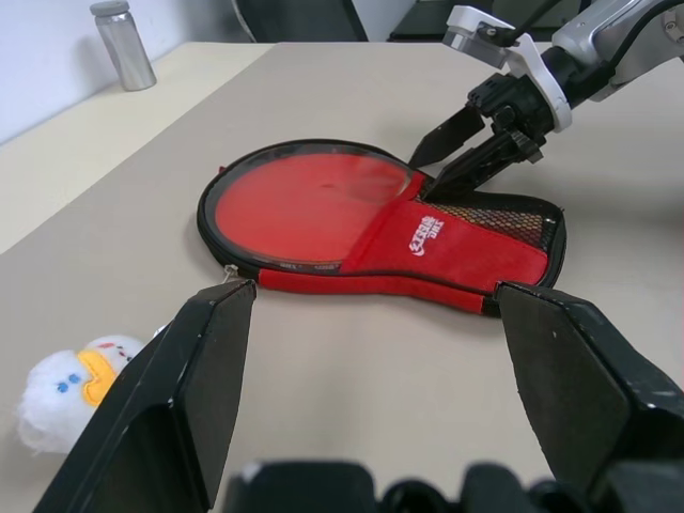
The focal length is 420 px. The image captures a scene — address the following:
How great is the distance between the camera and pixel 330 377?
0.228m

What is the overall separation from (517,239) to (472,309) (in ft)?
0.207

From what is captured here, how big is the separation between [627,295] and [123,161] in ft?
1.567

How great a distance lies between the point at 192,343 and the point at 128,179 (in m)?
0.419

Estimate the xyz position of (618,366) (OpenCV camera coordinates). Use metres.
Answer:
(0.042, 0.016, 0.063)

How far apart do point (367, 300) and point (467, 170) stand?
0.421 ft

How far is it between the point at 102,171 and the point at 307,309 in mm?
319

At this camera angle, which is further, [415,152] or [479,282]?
[415,152]

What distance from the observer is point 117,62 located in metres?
0.600

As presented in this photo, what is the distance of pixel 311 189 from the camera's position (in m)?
0.364

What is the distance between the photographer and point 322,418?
0.690 feet

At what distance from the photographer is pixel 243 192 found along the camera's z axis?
0.367m

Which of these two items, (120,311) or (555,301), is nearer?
(555,301)

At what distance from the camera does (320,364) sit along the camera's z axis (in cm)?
23.5

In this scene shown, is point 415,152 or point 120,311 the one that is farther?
point 415,152

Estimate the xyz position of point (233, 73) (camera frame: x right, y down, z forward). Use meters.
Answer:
(-0.165, -0.290, 0.649)

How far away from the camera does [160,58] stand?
2.459ft

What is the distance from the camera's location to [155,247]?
333 millimetres

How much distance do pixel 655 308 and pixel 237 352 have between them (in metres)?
0.264

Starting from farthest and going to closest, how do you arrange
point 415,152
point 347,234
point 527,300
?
1. point 415,152
2. point 347,234
3. point 527,300

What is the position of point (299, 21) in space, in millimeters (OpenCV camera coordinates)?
(-83, -489, 857)

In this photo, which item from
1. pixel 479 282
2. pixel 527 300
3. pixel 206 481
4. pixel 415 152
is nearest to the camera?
pixel 206 481

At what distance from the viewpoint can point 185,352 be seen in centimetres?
6.5
